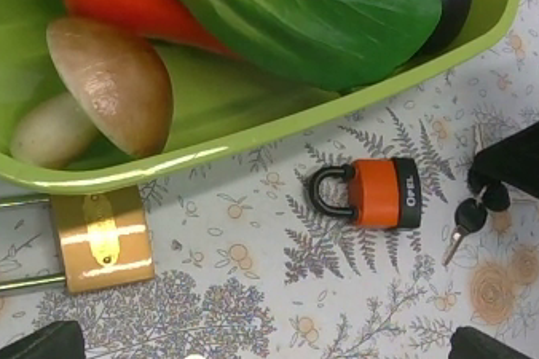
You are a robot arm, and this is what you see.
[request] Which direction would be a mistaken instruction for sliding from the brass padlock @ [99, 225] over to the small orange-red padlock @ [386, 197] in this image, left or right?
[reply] Left
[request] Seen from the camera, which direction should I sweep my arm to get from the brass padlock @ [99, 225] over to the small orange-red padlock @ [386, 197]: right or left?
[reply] Right
